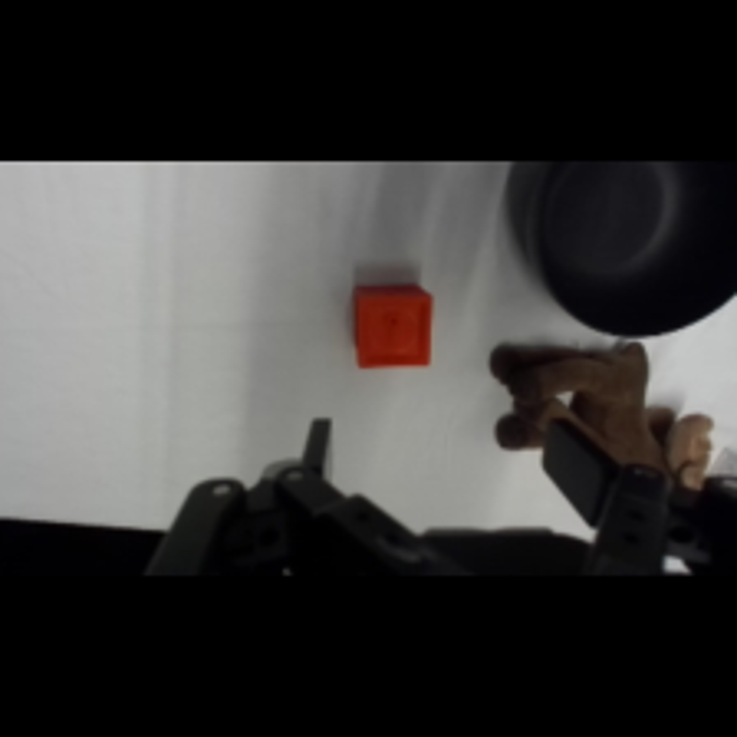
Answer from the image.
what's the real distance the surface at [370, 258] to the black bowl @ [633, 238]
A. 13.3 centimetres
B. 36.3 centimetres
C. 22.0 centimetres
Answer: C
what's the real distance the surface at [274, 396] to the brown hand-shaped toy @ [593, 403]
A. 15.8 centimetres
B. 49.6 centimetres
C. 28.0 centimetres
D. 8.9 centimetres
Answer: C
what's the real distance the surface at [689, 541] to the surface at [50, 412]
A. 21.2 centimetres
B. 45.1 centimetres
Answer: B
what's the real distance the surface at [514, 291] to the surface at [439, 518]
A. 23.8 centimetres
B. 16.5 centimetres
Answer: A
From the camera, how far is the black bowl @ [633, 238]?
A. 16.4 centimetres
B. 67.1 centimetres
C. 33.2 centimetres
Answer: C
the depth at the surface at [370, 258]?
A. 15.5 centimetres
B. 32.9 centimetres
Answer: B
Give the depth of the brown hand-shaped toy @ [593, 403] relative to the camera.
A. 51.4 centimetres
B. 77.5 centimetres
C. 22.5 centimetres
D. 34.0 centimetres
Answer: D
